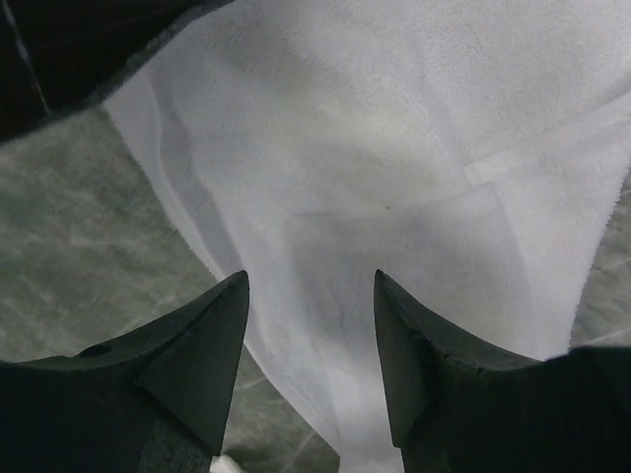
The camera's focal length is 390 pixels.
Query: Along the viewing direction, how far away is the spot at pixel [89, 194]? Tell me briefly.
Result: It's 0.186 meters away.
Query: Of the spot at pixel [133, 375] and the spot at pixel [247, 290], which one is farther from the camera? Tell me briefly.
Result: The spot at pixel [247, 290] is further away.
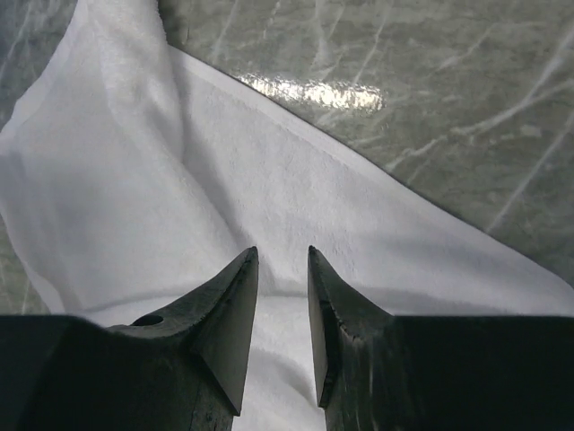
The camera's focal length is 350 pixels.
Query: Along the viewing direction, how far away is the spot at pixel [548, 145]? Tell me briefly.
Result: It's 0.161 meters away.
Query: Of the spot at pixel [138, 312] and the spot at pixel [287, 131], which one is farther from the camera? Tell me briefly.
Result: The spot at pixel [138, 312] is further away.
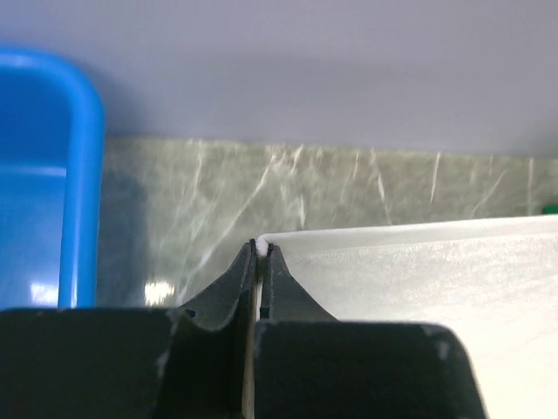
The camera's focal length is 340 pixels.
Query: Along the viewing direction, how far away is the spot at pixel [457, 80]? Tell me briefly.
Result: It's 0.260 meters away.
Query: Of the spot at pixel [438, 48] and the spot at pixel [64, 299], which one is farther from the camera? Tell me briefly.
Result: The spot at pixel [438, 48] is further away.
